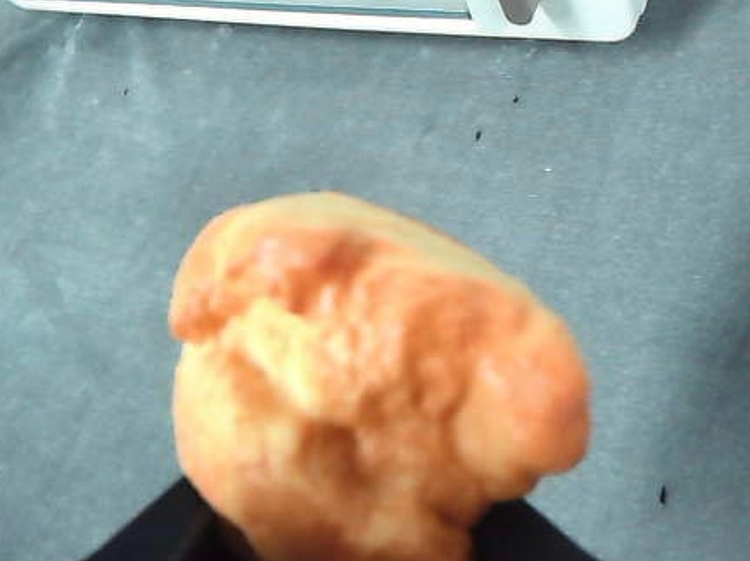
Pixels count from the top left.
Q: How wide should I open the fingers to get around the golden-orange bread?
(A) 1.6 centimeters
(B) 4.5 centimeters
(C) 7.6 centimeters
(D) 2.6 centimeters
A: B
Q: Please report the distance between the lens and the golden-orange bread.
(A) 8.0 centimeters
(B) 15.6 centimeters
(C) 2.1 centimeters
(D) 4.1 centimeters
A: A
